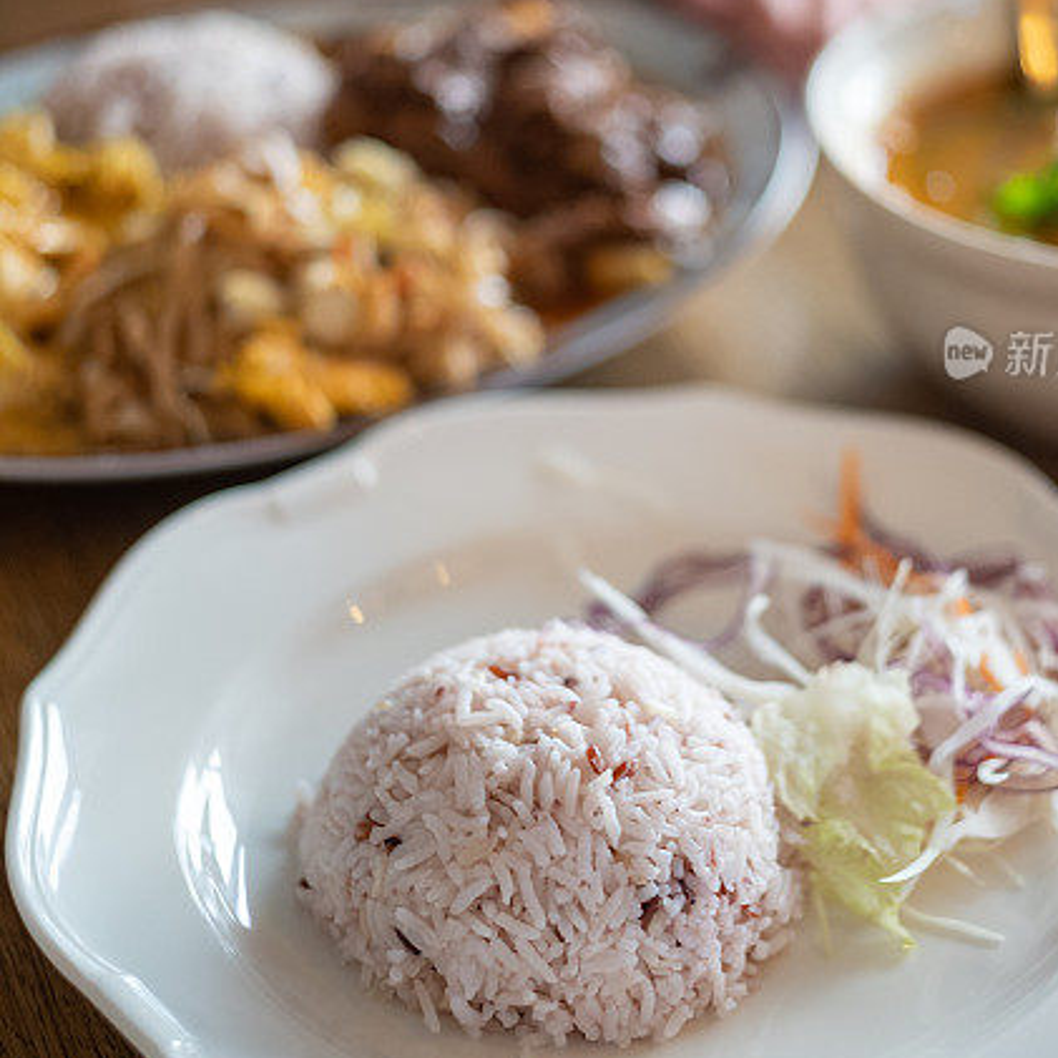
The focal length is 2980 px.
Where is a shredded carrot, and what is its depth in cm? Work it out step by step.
Position in the image: (858, 531)
Edges: (843, 451), (885, 581)
Size in the image = sqrt((885 - 843)^2 + (581 - 451)^2) = 137 px
True size ≈ 3.3 cm
Depth = focal length * true size / size in the image = 2980 * 3.3 / 137 = 71.8 cm
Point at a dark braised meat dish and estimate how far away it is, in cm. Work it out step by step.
Position in the image: (541, 139)
Edges: (350, 38), (702, 239)
Size in the image = sqrt((702 - 350)^2 + (239 - 38)^2) = 405 px
True size ≈ 11.9 cm
Depth = focal length * true size / size in the image = 2980 * 11.9 / 405 = 87.6 cm
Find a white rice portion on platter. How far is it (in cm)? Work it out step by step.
Position in the image: (551, 840)
Edges: (305, 810), (797, 880)
Size in the image = sqrt((797 - 305)^2 + (880 - 810)^2) = 497 px
True size ≈ 10.1 cm
Depth = focal length * true size / size in the image = 2980 * 10.1 / 497 = 60.6 cm
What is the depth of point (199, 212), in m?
0.783
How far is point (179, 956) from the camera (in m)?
0.606
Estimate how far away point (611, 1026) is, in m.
0.596
